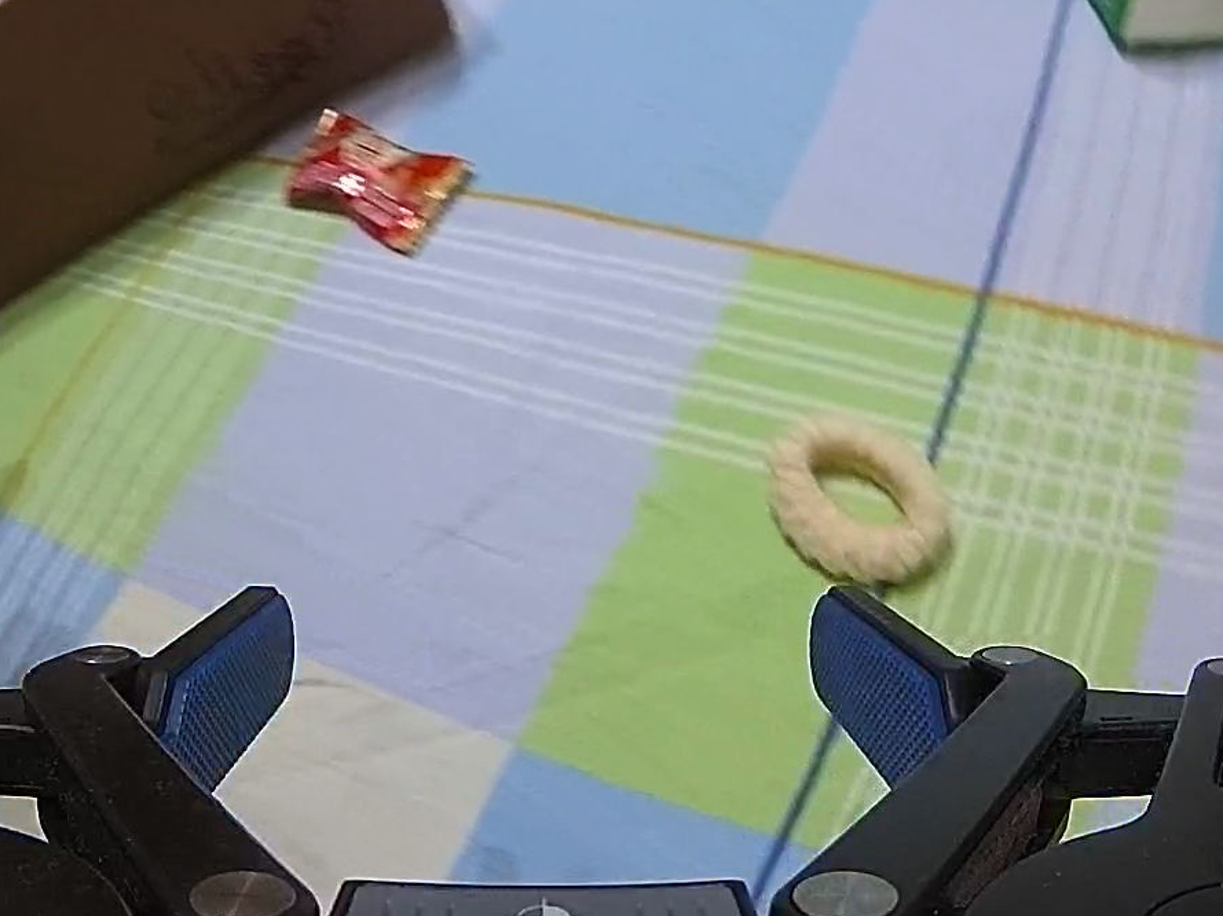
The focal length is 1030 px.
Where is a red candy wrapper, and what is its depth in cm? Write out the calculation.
Position in the image: (381, 180)
Edges: (357, 226), (394, 145)
Size in pixels = √((394 − 357)² + (226 − 145)²) = 89 px
Real size ≈ 3.3 cm
Depth = focal length × real size / size in pixels = 1030 × 3.3 / 89 = 38.2 cm
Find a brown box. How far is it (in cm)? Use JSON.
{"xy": [90, 91], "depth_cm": 35.0}
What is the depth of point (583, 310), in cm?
32.9
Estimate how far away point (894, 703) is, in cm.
10.8
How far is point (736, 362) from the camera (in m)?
0.306
